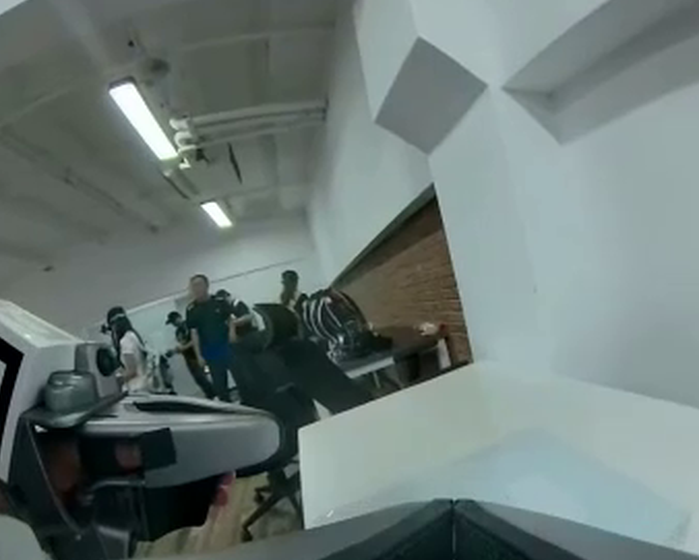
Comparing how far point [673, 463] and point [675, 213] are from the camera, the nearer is point [673, 463].
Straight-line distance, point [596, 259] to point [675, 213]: 24.1 cm.
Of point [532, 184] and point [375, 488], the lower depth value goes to point [375, 488].
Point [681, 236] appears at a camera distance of 39.6 cm.
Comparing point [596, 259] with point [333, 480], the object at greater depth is point [596, 259].
